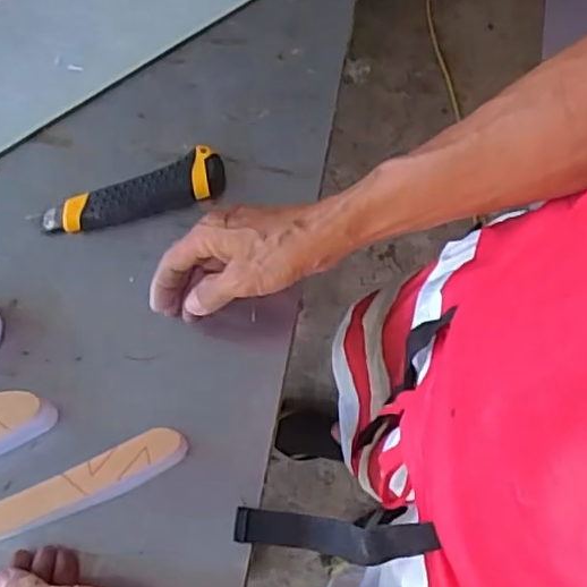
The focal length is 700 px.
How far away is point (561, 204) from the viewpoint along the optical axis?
16.80 inches

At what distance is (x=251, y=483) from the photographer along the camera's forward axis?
0.531 meters

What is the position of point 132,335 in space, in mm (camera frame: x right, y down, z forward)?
(-127, 34, 555)

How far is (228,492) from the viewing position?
0.528m

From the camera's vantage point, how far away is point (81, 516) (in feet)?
1.680

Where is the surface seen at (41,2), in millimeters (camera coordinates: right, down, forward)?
(-230, -266, 652)

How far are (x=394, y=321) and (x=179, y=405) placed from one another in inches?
7.94

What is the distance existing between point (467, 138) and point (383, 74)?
3.924 ft

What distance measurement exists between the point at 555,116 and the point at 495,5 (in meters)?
1.406

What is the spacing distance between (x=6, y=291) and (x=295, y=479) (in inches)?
30.73

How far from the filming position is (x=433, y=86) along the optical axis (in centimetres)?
155.0

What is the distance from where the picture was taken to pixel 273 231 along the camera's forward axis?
0.473 metres

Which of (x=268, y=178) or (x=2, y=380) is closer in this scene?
(x=2, y=380)

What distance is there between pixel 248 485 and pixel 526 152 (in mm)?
312

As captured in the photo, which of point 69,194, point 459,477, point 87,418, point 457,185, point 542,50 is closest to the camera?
point 459,477

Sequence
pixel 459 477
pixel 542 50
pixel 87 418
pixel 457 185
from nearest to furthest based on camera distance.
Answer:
pixel 459 477, pixel 457 185, pixel 87 418, pixel 542 50

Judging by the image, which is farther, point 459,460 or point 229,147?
point 229,147

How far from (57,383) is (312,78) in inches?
13.65

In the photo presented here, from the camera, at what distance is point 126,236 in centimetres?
58.6

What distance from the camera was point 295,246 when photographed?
0.468 meters

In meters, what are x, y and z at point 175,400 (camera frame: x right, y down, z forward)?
(-0.091, 0.083, 0.541)

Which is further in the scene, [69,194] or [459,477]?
[69,194]

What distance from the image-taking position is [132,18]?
645 mm
